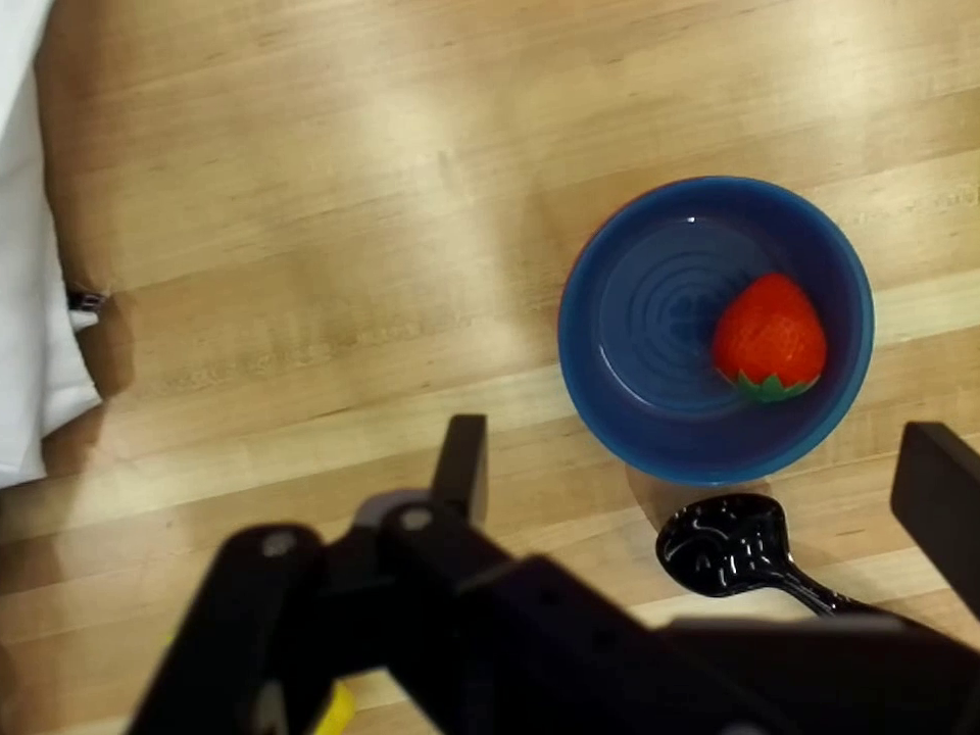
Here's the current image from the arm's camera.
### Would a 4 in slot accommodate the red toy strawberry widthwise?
yes

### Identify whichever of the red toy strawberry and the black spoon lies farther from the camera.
black spoon

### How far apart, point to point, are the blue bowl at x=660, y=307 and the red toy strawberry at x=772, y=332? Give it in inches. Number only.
2.1

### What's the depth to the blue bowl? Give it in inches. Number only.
12.7

